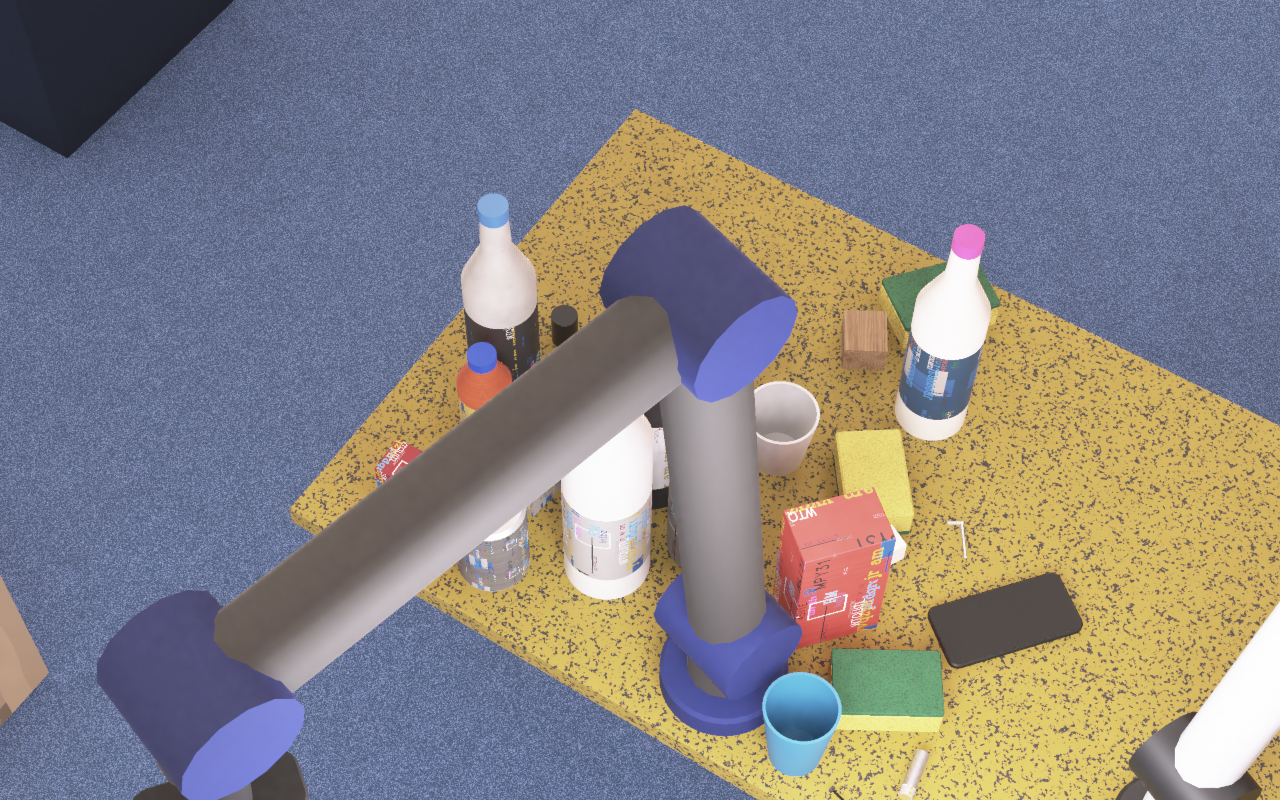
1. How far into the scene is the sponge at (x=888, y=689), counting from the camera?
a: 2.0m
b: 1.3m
a
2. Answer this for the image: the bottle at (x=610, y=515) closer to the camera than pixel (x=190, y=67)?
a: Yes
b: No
a
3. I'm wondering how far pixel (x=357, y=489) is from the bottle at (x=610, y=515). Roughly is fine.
0.3m
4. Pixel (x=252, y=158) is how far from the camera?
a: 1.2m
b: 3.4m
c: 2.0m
b
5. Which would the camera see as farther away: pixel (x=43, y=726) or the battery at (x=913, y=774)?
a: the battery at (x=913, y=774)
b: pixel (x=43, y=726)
b
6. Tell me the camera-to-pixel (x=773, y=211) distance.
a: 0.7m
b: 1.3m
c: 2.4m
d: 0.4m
c
